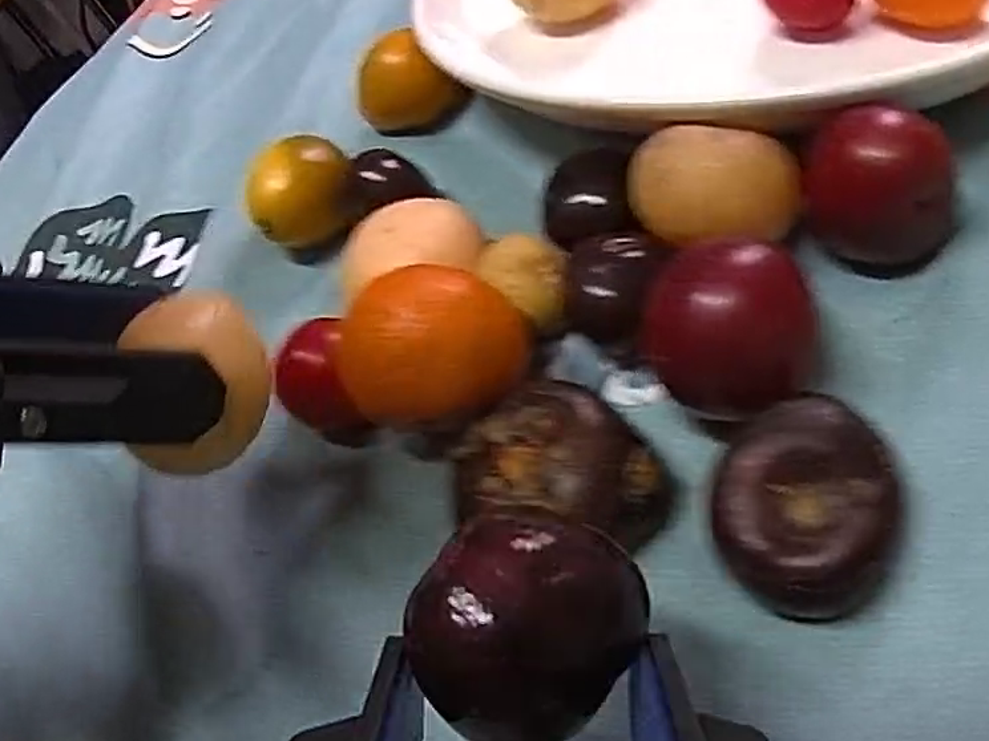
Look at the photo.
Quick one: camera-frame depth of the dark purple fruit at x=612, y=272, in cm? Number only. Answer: 19.0
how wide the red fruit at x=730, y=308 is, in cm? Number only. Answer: 3.6
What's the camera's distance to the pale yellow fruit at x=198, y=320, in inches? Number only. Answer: 6.1
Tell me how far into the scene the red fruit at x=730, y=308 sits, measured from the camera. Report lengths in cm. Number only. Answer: 15.8
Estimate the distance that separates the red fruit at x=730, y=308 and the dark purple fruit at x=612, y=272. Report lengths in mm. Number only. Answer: 40
